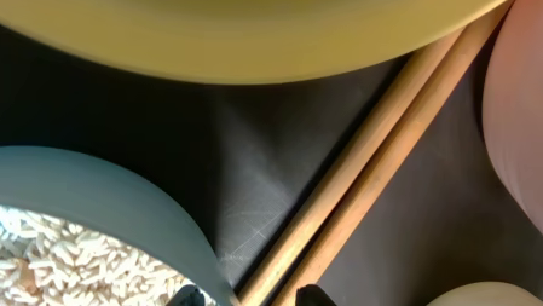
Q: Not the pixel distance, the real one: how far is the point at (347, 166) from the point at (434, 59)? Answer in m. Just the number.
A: 0.036
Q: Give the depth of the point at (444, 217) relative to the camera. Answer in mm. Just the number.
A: 134
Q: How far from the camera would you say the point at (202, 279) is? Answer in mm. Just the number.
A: 76
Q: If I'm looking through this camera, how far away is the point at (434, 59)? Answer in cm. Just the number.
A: 10.7
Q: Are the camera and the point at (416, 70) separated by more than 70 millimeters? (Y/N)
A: Y
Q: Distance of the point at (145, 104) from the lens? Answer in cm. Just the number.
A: 10.0
